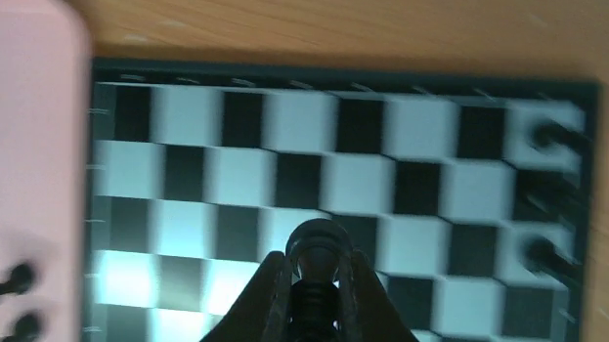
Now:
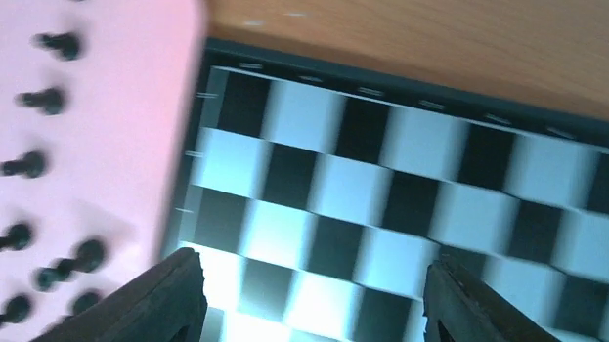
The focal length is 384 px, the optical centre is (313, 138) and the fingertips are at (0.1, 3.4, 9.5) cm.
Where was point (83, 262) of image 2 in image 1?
[14, 285]
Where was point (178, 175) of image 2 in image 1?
[85, 188]
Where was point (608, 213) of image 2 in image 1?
[483, 158]
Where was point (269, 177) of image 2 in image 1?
[166, 177]
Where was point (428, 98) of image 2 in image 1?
[298, 79]
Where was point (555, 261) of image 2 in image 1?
[441, 212]
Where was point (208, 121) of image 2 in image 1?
[103, 134]
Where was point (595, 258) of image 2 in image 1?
[477, 203]
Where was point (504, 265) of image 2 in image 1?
[394, 224]
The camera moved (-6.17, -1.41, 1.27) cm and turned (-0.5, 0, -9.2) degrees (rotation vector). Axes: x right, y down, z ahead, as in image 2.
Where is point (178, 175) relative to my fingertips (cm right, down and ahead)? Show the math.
Match in image 1: (85, 188)
Lens distortion: small
Without the rotation = (85, 188) rotated by (0.5, 0, 9.2) degrees = (80, 148)
Shift in x = 80 - 178 = -98 px
Pixels from centre = 80 - 313 = -233 px
Depth = (focal length * move right - pixels from centre * move ahead) / shift = (384 * (-6.17) - (-233) * 1.27) / (-98) = (-2369.28 - (-295.91)) / (-98) = -2073.37 / (-98) = 21.2 cm
Right of the camera = (x - centre x) * depth / focal length = (178 - 313) * 21.2 / 384 = -7.5 cm
Down from the camera = (y - centre y) * depth / focal length = (175 - 138) * 21.2 / 384 = 2.0 cm
From the fingertips = (right, down, depth) - fingertips = (-7.5, 2.0, 21.2) - (0.1, 3.4, 9.5) = (-7.6, -1.4, 11.7) cm
Is that point where the fingertips would close? no
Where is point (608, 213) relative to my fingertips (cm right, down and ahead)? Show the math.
Match in image 1: (483, 158)
Lens distortion: small
Without the rotation = (483, 158) rotated by (0.5, 0, 9.2) degrees = (478, 182)
Shift in x = 478 - 608 = -130 px
Pixels from centre = 478 - 313 = 165 px
Depth = (focal length * move right - pixels from centre * move ahead) / shift = (384 * (-6.17) - 165 * 1.27) / (-130) = (-2369.28 - 209.55) / (-130) = -2578.83 / (-130) = 19.8 cm
Right of the camera ≈ 15.4 cm
Down from the camera ≈ 3.9 cm
From the fingertips = (right, down, depth) - fingertips = (15.4, 3.9, 19.8) - (0.1, 3.4, 9.5) = (15.3, 0.5, 10.3) cm
Is that point where the fingertips would close? no
